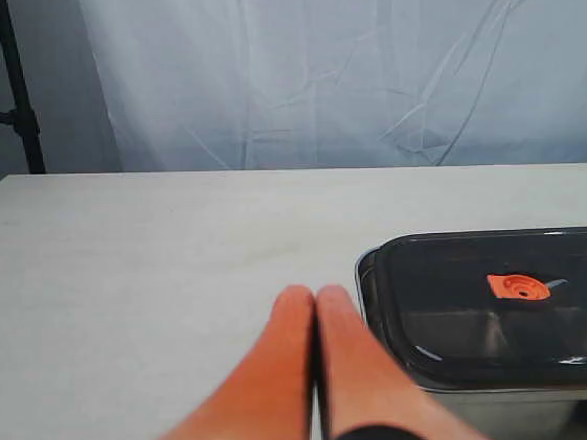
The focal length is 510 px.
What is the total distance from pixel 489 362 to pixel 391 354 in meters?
0.053

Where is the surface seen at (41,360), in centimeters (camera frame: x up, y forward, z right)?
(-10.5, 40.6, -19.0)

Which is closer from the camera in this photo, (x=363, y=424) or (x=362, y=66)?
(x=363, y=424)

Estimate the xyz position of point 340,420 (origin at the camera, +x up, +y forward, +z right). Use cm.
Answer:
(-2.6, 6.9, 0.6)

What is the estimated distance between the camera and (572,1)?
654mm

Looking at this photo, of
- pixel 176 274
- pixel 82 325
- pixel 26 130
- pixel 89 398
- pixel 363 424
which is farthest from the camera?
pixel 26 130

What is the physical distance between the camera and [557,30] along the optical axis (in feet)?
2.212

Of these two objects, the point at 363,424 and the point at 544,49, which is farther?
the point at 544,49

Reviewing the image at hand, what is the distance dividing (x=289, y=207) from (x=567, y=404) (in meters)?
0.370

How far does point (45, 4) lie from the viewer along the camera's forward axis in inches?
26.69

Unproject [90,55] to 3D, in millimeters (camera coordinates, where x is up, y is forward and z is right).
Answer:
(226, 708, -278)

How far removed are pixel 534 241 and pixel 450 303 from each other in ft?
0.338

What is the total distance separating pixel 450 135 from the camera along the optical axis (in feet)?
2.468

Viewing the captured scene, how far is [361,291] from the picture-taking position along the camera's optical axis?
364 millimetres

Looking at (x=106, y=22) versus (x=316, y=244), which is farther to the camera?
(x=106, y=22)

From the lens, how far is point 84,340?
42.2 cm

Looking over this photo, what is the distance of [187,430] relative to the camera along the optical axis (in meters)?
0.067

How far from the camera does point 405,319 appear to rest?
337 mm

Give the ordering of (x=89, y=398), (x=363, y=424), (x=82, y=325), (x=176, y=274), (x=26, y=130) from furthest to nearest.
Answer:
(x=26, y=130) → (x=176, y=274) → (x=82, y=325) → (x=89, y=398) → (x=363, y=424)

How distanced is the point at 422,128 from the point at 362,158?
0.098m

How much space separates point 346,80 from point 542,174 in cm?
28.8

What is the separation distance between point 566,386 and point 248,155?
57.1cm

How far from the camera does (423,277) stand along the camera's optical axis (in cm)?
37.1
